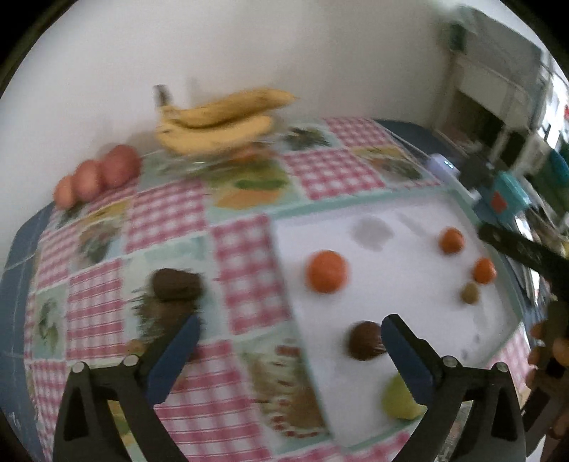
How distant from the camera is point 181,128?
0.240 metres

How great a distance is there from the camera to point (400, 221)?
252 millimetres

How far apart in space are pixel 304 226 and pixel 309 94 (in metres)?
0.316

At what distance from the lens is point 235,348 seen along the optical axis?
178 millimetres

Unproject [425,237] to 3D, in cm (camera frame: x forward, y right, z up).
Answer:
(24.0, 17.6, 1.5)

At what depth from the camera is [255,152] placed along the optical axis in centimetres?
28.5

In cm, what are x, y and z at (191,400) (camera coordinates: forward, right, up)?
(14.8, -8.7, -13.6)

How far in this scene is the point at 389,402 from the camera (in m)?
0.134

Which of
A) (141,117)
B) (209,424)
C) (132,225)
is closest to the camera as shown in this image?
(209,424)

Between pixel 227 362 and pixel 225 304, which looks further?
pixel 225 304

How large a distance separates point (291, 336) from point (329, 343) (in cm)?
3.4

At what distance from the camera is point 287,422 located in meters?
0.144

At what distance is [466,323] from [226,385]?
0.267 metres

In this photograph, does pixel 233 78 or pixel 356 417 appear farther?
pixel 233 78

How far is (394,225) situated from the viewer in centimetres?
24.9

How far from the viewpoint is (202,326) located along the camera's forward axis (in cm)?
18.7

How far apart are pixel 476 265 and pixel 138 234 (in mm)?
445
